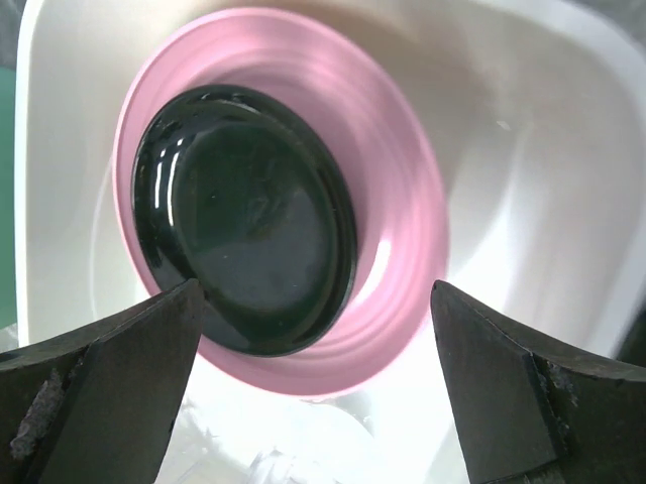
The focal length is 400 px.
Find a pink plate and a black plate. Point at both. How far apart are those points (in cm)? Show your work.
Pink plate: pixel (389, 253), depth ≈ 21.1 cm
Black plate: pixel (243, 216), depth ≈ 20.8 cm
Offset in the image plane ≈ 7.9 cm
Depth offset = 21.1 - 20.8 = 0.3 cm
Total distance = √(offset in the image plane² + depth offset²) = √(7.9² + 0.3²) = 7.9 cm
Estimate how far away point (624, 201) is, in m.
0.18
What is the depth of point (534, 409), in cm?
7.3
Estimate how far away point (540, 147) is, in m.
0.18
